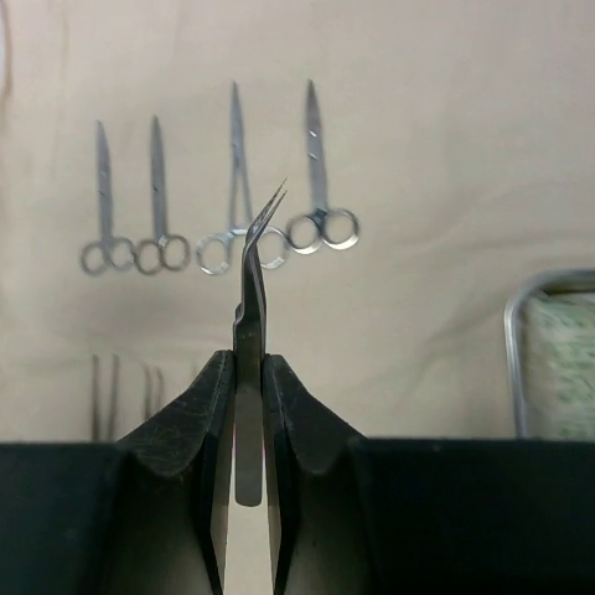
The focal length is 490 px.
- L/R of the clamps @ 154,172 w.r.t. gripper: left
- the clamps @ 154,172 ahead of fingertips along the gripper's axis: 26cm
